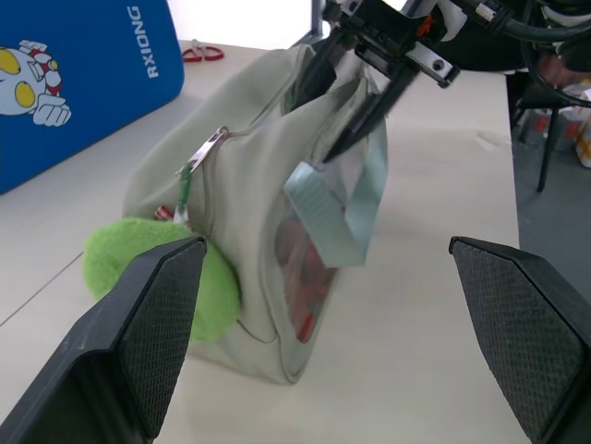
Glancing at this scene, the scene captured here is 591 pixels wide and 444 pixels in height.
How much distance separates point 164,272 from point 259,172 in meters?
0.10

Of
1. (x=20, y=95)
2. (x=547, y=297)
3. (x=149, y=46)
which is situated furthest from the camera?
(x=149, y=46)

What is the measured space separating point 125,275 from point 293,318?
0.15 m

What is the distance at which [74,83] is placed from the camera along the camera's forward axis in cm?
44.3

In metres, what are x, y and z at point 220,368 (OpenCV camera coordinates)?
(-0.052, 0.100, 0.249)

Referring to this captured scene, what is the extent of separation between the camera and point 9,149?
0.40m

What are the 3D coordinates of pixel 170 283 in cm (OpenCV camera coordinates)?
(-2.6, 1.3, 7.6)

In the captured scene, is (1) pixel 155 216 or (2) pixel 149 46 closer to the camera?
(1) pixel 155 216

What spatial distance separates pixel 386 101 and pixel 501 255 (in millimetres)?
173

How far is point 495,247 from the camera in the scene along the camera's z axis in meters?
0.09

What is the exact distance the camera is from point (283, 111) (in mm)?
232

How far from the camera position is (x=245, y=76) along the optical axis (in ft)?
0.75

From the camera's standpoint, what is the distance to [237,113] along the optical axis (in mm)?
220

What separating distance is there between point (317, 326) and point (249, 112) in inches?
6.18

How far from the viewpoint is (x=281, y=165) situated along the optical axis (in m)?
0.18

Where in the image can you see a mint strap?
(363, 205)

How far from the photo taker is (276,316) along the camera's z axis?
7.54 inches

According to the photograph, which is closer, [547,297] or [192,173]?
[547,297]

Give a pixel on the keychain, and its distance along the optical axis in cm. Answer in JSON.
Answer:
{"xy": [112, 250], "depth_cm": 16.6}
